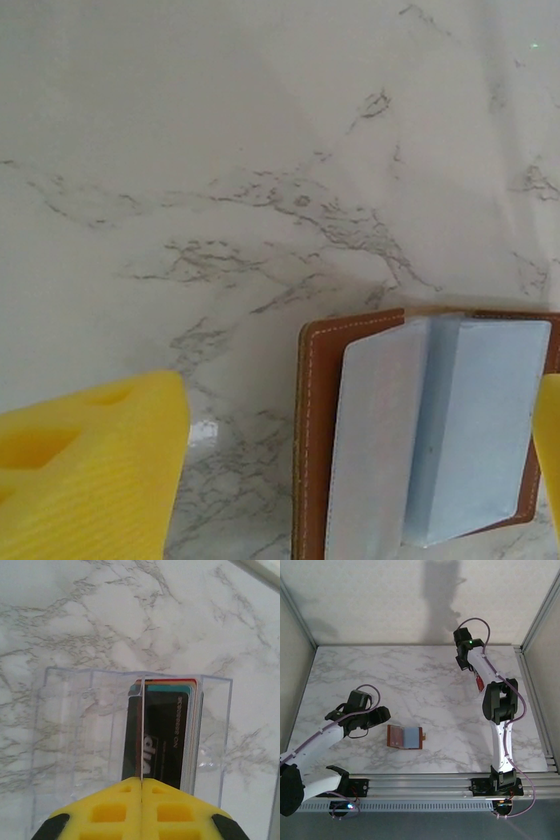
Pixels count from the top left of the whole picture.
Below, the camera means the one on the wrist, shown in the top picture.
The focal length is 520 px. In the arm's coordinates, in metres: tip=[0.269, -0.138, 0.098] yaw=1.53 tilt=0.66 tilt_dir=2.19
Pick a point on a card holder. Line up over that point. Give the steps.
Card holder: pixel (315, 427)
Spot straight below the gripper: (223, 298)
Error right in the picture ≈ 0.015 m
Error up in the picture ≈ -0.032 m
Picture right, in the arm's axes = (cos(yaw), sin(yaw)) = (cos(1.53), sin(1.53)) = (0.041, 0.999)
Picture up, in the arm's axes = (-sin(yaw), cos(yaw)) = (-0.999, 0.041)
Move = error right × picture right + error up × picture up = 0.015 × (0.041, 0.999) + (-0.032) × (-0.999, 0.041) = (0.033, 0.014) m
Target = tip + move = (0.269, -0.138) + (0.033, 0.014) = (0.302, -0.124) m
Distance to move = √(0.033² + 0.014²) = 0.036 m
Lined up to begin with (within 0.02 m)? 0.036 ≥ 0.02, so no
